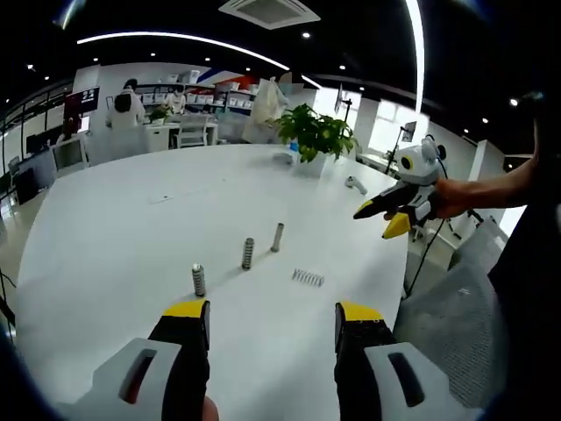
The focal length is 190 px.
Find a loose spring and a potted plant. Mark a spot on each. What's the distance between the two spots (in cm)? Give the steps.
Loose spring: at (307, 277), depth ≈ 30.5 cm
Potted plant: at (316, 135), depth ≈ 74.9 cm
Offset across the image ≈ 48.4 cm
Depth offset = 74.9 − 30.5 = 44.4 cm
Total distance = √(offset across the image² + depth offset²) = √(48.4² + 44.4²) = 65.7 cm
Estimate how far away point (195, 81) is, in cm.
386.7
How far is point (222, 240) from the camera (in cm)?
34.6
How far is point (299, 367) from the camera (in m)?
0.167
